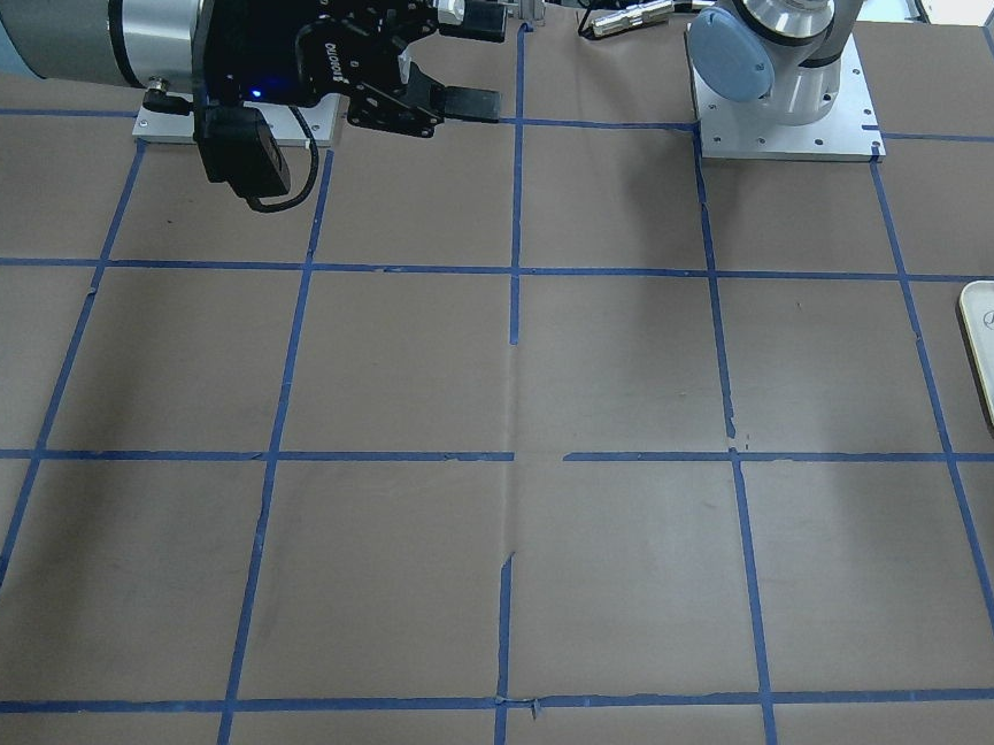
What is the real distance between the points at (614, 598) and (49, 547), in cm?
55.2
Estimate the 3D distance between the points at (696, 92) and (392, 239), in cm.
46.8
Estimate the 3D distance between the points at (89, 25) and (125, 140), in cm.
67.0
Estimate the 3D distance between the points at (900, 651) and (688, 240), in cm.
51.2
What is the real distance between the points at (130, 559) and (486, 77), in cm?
74.5
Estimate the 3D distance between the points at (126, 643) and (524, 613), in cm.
36.9
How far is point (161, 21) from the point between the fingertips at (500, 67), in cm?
19.5
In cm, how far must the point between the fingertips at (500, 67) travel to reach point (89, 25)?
23.4
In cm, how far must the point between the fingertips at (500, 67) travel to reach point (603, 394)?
45.9
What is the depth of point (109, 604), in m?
0.76
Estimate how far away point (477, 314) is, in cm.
94.1
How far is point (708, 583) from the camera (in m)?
0.80
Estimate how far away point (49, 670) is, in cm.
72.3
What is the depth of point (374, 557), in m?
0.80
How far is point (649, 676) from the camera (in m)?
0.75
